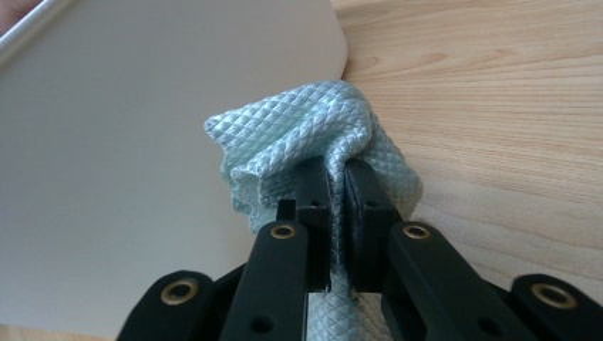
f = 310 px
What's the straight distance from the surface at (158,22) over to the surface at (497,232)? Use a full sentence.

Between the surface at (158,22) and the surface at (497,232), the distance is 180 mm.

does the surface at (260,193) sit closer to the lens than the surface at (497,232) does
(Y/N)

Y

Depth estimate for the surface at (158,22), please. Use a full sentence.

Relative to the camera, the surface at (158,22) sits at a depth of 142 mm.

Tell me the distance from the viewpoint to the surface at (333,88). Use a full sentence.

From where the picture was taken, the surface at (333,88) is about 98 mm away.

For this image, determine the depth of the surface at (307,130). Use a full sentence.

The surface at (307,130) lies at roughly 95 mm from the camera.

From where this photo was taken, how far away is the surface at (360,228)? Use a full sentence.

Along the camera's viewing axis, the surface at (360,228) is 76 mm out.

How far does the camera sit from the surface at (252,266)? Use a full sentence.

Measured from the camera, the surface at (252,266) is 61 mm away.

